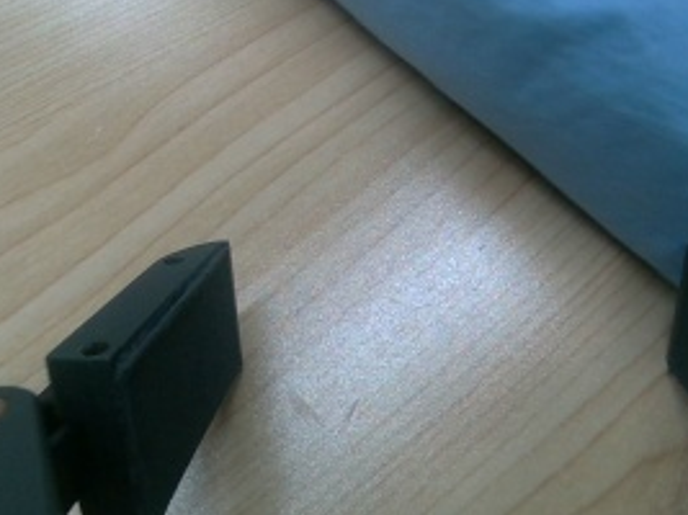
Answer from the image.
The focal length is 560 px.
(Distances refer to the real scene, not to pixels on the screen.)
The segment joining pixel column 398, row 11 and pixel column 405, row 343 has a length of 6.9 cm.
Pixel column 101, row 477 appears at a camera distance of 6.5 cm.
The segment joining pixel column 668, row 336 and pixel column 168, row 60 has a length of 13.0 cm.
